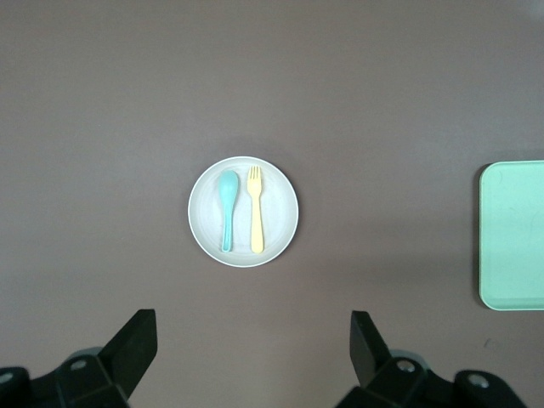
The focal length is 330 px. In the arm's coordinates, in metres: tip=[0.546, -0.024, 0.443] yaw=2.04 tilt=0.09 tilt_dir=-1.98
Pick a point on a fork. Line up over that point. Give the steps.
Fork: at (253, 178)
Spot straight below the gripper: (283, 237)
Gap right in the image ≈ -0.053 m
Gap up in the image ≈ 0.109 m
Image right, in the arm's axes = (cos(yaw), sin(yaw)) = (cos(2.04), sin(2.04)) = (-0.452, 0.892)
Image up, in the arm's axes = (-sin(yaw), cos(yaw)) = (-0.892, -0.452)
Move = gap right * image right + gap up * image up = -0.053 * (-0.452, 0.892) + 0.109 * (-0.892, -0.452) = (-0.073, -0.097) m
Target = tip + move = (0.546, -0.024) + (-0.073, -0.097) = (0.473, -0.121) m
Length of the move = sqrt((-0.073)^2 + (-0.097)^2) = 0.121 m
Lined up to begin with (within 0.02 m)? 0.121 >= 0.02, so no
